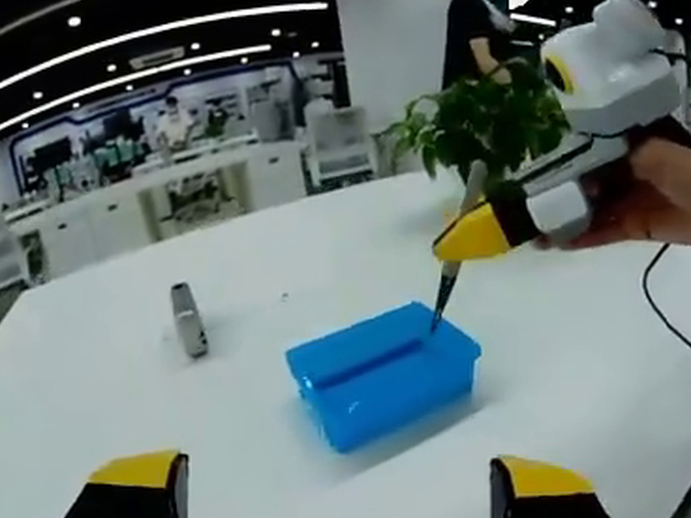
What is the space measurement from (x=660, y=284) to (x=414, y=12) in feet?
10.006

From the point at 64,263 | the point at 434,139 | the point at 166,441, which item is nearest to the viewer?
the point at 166,441

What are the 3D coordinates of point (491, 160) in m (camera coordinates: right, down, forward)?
(0.268, -0.182, 0.682)

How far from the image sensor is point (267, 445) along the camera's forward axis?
1.155 feet

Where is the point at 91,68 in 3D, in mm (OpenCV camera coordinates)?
(-3481, -2643, 4162)

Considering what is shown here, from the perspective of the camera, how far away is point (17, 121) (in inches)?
157.16

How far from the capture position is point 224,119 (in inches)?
193.79

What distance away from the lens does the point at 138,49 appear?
4.287 m

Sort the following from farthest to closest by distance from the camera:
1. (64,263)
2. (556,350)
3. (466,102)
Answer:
1. (64,263)
2. (466,102)
3. (556,350)

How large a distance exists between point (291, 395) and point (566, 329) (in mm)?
343

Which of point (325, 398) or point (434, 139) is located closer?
point (325, 398)

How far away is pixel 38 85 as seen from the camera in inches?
155.01

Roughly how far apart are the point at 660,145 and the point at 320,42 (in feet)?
18.763

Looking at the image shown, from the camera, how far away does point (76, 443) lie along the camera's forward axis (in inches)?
14.03

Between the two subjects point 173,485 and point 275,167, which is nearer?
point 173,485

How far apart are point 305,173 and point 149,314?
2.451 metres

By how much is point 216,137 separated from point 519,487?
5449mm

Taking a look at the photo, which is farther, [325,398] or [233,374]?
[233,374]

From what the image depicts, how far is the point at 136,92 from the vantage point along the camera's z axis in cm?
448.6

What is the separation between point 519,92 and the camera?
0.645 m

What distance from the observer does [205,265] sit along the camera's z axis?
0.822 metres

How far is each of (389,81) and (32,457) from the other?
3.549 m

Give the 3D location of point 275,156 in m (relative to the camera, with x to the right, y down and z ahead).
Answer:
(-0.506, -0.739, 2.769)
